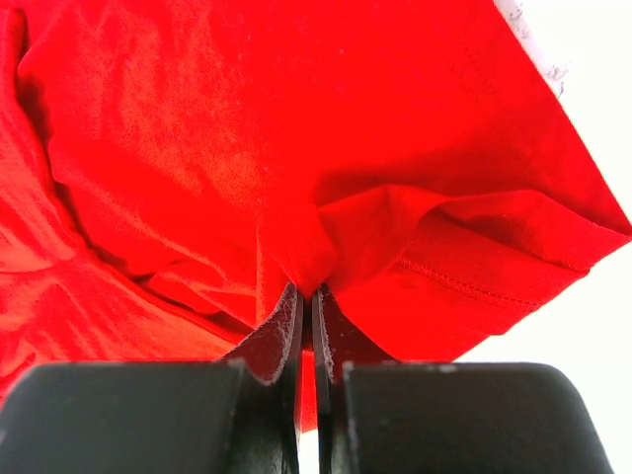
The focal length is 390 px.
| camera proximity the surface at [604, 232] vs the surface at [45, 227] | The surface at [604, 232]. |
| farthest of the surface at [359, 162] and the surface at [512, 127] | The surface at [359, 162]. |
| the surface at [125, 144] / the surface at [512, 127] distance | 19 cm. |
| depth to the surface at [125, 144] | 21 cm. |
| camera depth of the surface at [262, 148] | 18 cm. |
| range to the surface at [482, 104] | 13 cm. |
